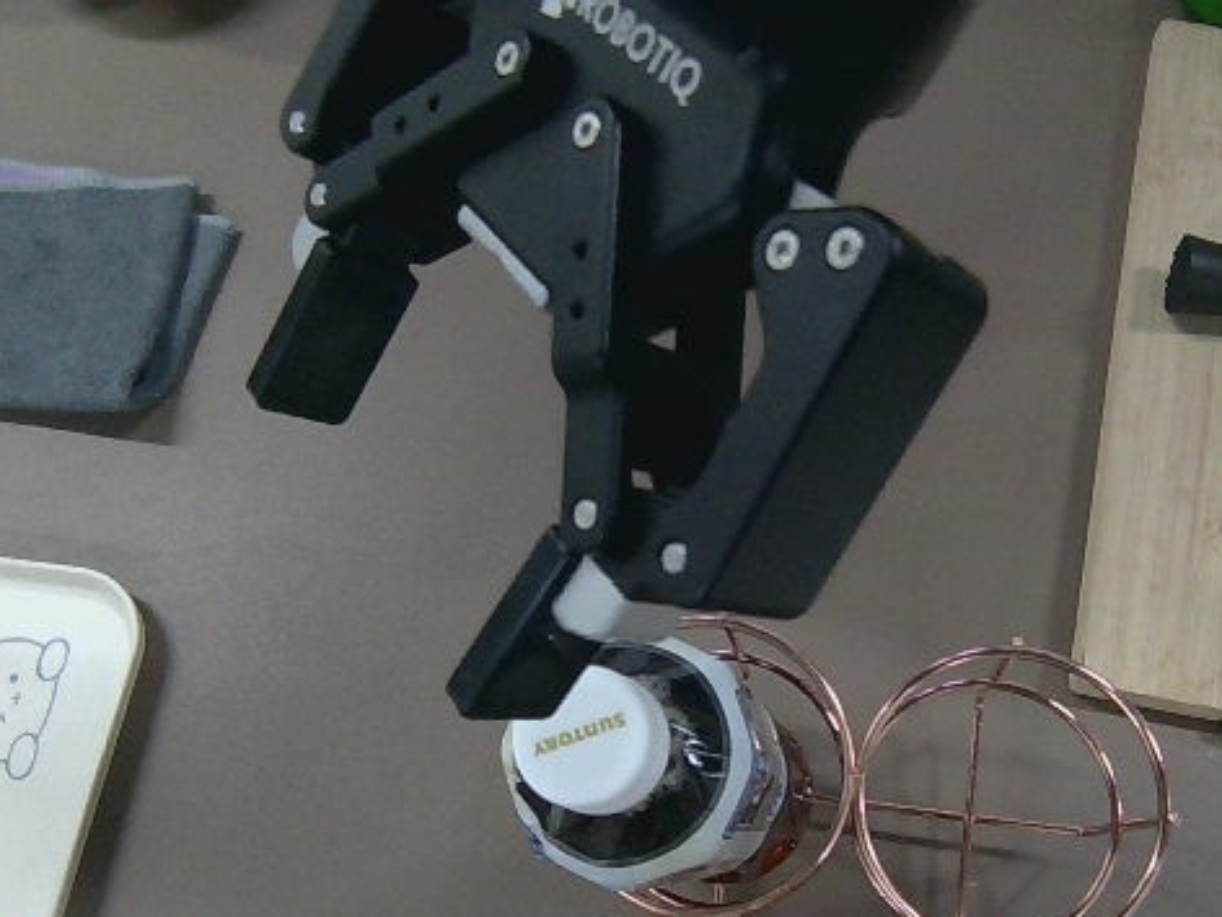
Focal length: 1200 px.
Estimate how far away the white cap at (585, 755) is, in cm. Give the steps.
Actual span ≈ 3.9 cm
Endpoints: (537, 792), (657, 702)
Span in the image = √((657 - 537)² + (792 - 702)²) = 150 px
Distance = focal length · actual span / span in the image = 1200 · 3.9 / 150 = 31.2 cm
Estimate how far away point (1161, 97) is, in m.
0.56
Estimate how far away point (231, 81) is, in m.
0.59
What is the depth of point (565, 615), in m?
0.19
